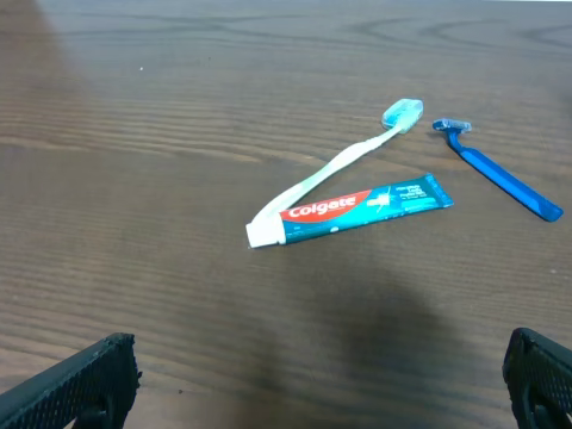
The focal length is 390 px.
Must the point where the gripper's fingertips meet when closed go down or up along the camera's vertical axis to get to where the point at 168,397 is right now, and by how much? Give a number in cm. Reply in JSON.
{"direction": "down", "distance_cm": 6.4}

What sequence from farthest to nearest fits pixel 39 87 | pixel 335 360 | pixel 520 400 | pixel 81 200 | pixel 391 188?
pixel 39 87 → pixel 81 200 → pixel 391 188 → pixel 335 360 → pixel 520 400

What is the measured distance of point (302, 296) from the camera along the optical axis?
241 mm

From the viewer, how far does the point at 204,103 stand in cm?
38.9

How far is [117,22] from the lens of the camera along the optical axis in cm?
53.3

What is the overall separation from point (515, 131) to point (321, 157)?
173mm

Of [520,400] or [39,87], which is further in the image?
[39,87]

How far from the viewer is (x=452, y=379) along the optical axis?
0.656 feet

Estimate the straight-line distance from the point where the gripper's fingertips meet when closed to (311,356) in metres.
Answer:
0.130

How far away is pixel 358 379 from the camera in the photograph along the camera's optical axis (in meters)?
0.205

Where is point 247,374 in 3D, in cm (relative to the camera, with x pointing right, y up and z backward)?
(-2.1, -8.8, -21.3)

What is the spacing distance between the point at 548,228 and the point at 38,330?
33.8cm

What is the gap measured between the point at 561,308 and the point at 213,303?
210 millimetres

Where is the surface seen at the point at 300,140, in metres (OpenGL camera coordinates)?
(0.014, 0.065, -0.339)

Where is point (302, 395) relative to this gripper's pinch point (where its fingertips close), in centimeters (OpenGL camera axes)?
(0.3, -6.2, -10.8)

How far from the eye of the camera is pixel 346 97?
0.376 metres

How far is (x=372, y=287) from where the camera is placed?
240mm

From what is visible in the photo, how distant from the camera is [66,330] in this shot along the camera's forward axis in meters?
0.241

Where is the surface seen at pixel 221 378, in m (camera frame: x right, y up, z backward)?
(-0.035, -0.089, -0.213)

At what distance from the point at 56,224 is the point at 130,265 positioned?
0.077 m

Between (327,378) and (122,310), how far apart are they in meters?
0.133

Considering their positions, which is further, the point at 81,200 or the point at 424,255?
the point at 81,200

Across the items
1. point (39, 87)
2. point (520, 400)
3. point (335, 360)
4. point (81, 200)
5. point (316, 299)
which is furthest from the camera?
point (39, 87)

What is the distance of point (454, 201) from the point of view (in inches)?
10.95

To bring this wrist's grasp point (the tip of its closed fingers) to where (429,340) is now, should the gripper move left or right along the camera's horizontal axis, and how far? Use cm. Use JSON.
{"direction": "right", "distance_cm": 7.6}

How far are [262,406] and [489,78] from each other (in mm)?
370

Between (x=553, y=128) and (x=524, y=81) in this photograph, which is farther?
(x=524, y=81)
